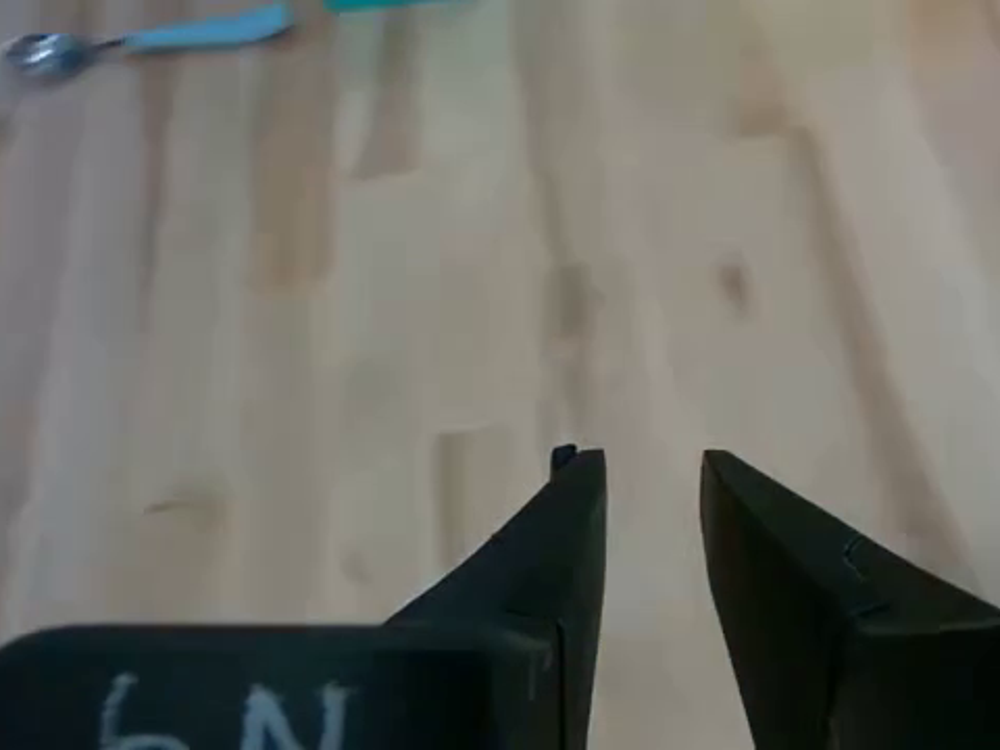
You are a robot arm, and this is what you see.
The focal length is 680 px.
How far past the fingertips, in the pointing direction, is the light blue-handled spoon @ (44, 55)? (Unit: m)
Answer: Around 0.302 meters.
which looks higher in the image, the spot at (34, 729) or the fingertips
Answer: The fingertips.
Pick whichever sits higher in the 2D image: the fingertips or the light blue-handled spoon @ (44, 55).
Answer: The light blue-handled spoon @ (44, 55).
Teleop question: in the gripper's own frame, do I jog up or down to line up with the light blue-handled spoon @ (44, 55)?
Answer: Up.
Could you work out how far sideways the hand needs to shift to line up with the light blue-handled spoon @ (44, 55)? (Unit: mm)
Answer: Left: 312 millimeters.
